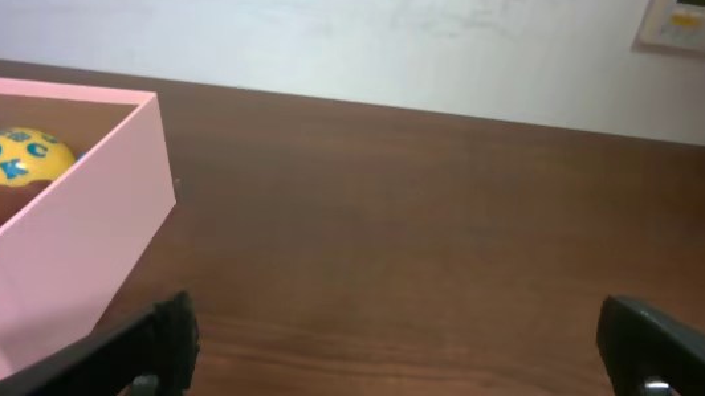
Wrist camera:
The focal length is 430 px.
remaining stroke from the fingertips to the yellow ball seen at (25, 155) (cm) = 19
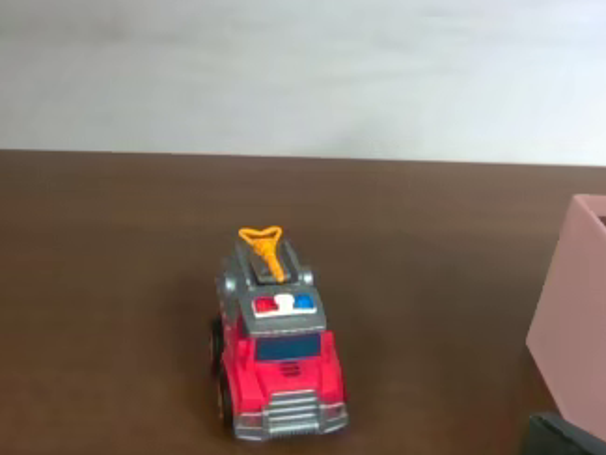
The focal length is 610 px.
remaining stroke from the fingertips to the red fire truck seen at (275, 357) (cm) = 17
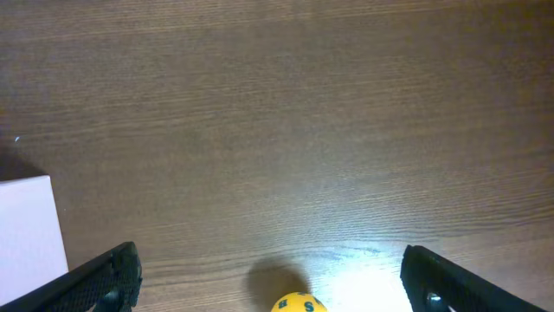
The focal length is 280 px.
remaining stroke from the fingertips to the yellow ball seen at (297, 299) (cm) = 13
